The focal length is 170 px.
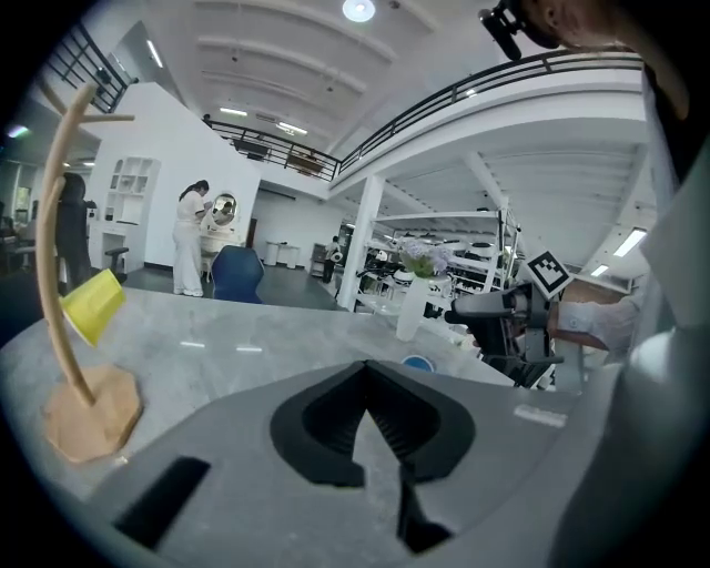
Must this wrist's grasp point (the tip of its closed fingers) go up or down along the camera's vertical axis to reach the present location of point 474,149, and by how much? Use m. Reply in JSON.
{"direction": "up", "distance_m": 1.476}

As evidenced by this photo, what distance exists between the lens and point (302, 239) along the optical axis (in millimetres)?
5212

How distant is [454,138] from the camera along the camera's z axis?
1.287m

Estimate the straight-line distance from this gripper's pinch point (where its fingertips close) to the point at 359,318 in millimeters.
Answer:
531

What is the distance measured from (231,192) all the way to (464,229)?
365.8cm

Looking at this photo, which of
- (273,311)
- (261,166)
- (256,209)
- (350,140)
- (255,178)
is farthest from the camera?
(350,140)

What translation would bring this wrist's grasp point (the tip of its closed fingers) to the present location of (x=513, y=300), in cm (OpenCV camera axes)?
(19.7, -2.7, 7.0)

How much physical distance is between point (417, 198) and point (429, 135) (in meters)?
2.159

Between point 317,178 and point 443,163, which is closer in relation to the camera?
point 443,163

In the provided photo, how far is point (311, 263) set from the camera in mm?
5477

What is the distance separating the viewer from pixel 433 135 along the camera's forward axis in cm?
151.0

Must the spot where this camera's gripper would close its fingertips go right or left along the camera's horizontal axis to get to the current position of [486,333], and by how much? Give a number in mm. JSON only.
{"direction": "right", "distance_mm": 198}

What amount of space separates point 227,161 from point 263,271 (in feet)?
8.592

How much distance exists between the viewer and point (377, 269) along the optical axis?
238.7 cm

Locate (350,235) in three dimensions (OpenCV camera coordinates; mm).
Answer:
(-380, -1506, 5520)

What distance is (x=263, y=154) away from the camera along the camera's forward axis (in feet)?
11.554

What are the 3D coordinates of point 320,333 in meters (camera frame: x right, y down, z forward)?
(-0.114, 0.147, 0.446)

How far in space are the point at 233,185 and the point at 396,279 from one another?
3.160 meters

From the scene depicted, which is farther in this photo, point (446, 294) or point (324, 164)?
point (324, 164)

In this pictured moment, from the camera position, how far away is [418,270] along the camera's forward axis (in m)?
0.485

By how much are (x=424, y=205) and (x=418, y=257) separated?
13.566 ft

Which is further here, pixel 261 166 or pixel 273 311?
pixel 261 166

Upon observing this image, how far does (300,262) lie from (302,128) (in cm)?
563.5

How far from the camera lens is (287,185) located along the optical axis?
3895mm

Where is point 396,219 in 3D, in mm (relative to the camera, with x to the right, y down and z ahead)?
(476, -831, 2169)

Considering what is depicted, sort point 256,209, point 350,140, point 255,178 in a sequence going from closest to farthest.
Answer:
point 255,178 → point 256,209 → point 350,140

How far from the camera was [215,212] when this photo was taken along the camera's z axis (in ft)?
7.292
